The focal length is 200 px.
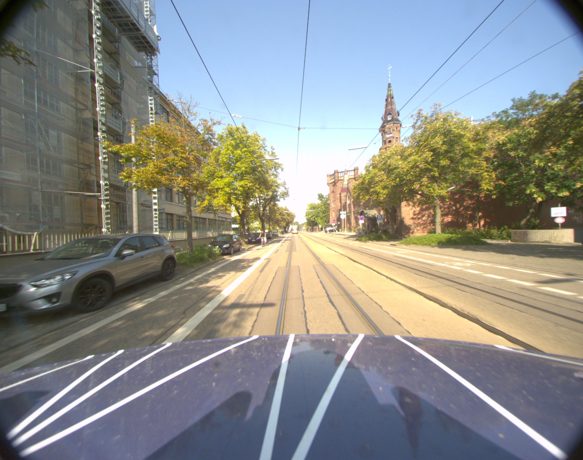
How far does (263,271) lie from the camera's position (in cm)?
844

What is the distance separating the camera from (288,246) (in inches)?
826

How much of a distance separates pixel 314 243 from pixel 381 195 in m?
9.47

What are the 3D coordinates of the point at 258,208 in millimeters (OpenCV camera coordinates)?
(-5425, -3881, 32736)

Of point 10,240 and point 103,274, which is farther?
point 10,240

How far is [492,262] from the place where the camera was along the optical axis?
29.1 feet

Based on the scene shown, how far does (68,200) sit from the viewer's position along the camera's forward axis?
537 inches

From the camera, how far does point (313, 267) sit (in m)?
8.81

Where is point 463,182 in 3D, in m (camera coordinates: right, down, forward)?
(17.48, -5.11, 20.95)

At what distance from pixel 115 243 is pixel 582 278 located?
13.2 metres

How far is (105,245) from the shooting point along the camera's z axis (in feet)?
17.3

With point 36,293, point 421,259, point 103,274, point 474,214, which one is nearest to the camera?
point 36,293

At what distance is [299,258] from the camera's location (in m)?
12.0

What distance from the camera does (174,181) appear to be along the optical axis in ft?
28.1

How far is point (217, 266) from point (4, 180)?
11.7 m

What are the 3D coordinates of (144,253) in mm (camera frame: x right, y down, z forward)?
(-4641, 659, 6427)

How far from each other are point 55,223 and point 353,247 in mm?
19697

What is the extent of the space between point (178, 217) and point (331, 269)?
3232 centimetres

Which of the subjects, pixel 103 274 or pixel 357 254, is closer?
pixel 103 274

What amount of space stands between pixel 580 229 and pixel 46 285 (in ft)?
115

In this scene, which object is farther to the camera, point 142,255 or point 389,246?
point 389,246

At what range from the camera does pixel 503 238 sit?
1650 cm

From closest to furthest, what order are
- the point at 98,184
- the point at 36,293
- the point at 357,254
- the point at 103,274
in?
1. the point at 36,293
2. the point at 103,274
3. the point at 357,254
4. the point at 98,184
